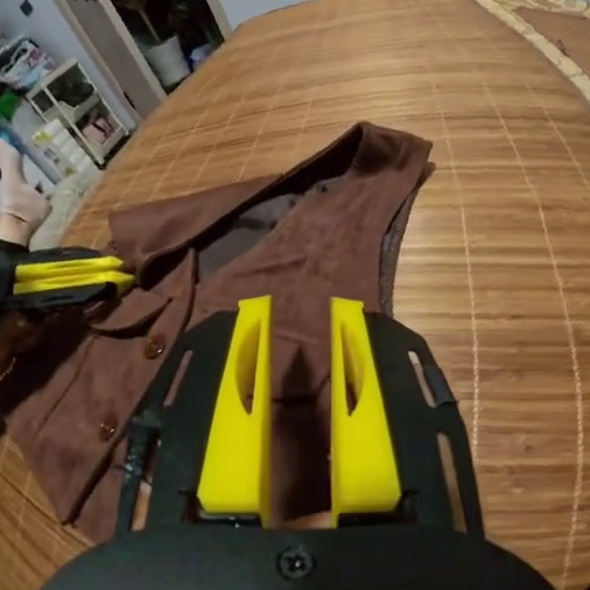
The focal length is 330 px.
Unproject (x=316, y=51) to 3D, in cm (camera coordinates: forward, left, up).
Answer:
(65.7, -4.7, 58.0)

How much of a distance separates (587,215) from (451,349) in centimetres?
21.7

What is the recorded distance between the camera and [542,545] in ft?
0.452

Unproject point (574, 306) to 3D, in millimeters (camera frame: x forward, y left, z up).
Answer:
(212, -233, -6)

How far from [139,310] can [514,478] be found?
373mm

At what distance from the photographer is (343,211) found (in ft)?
1.045

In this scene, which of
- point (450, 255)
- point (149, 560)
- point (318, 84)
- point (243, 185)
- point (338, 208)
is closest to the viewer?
point (149, 560)

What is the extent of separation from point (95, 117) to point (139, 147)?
2.492m

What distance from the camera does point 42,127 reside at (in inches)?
78.53

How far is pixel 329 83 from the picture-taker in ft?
1.746

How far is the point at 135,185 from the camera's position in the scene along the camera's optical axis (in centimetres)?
53.3

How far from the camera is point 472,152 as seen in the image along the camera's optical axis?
335 millimetres

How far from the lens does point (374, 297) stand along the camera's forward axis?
263mm

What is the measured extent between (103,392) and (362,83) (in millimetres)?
602

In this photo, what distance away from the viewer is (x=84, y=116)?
2.216 m

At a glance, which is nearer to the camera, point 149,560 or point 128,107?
point 149,560

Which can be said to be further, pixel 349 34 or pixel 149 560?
pixel 349 34

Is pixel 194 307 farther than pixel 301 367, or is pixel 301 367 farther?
pixel 194 307

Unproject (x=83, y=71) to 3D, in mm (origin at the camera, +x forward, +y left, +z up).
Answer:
(2046, 1786, 1905)

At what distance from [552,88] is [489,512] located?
23.47 inches

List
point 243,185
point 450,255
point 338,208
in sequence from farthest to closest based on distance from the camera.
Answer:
point 243,185
point 338,208
point 450,255

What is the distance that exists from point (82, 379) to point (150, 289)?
12.9 cm

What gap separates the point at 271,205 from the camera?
355 mm
